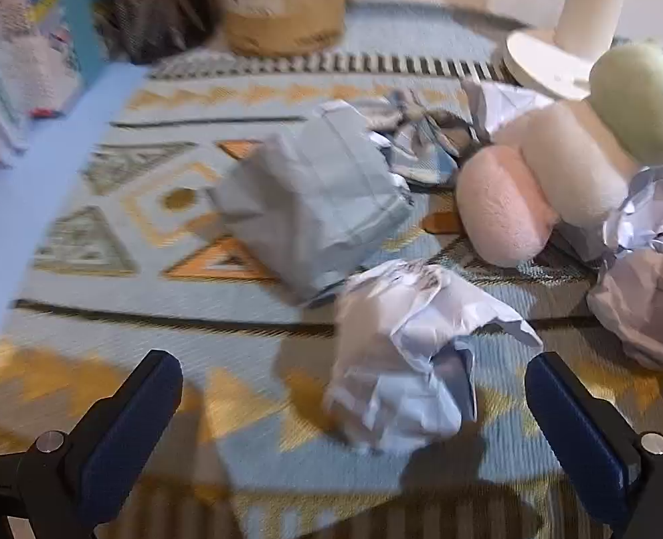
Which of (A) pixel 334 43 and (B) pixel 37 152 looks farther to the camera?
(A) pixel 334 43

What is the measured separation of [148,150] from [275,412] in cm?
16.6

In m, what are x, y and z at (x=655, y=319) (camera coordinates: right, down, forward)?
(0.112, 0.020, 0.110)

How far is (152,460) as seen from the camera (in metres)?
0.123

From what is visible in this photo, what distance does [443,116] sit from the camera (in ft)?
0.670

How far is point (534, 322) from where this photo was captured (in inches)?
5.93

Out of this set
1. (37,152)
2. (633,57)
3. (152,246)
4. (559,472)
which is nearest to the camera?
(633,57)

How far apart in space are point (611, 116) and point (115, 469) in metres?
0.171

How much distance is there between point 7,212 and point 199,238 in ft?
0.456

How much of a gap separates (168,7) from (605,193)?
0.321 metres

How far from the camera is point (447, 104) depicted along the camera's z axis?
235 mm

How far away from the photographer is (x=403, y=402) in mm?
104

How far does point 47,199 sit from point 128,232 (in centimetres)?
7.2

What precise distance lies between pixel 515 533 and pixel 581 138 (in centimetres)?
13.6

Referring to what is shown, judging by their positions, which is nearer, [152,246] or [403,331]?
[403,331]

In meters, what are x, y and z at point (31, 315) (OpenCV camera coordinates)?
(-0.140, 0.024, 0.154)

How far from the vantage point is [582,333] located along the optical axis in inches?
5.76

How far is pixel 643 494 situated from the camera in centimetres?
4.8

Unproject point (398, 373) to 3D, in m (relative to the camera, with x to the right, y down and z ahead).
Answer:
(0.017, 0.026, 0.101)

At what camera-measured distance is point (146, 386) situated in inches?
3.67

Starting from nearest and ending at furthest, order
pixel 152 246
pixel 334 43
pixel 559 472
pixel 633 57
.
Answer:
pixel 633 57 → pixel 559 472 → pixel 152 246 → pixel 334 43

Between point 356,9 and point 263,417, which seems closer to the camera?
point 263,417

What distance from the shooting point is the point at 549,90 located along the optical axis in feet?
0.739
